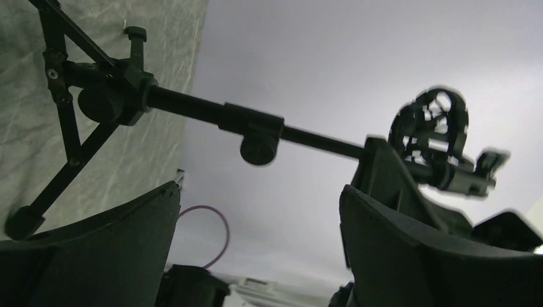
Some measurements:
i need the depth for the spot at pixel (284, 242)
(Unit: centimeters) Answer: approximately 69.0 cm
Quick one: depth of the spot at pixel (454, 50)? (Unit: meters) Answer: approximately 0.525 m
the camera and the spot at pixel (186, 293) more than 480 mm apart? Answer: no
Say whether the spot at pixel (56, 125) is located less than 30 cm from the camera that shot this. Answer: yes
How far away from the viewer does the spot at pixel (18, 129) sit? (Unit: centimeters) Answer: approximately 16.9 cm
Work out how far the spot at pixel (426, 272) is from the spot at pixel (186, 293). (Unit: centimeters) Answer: approximately 35.5 cm
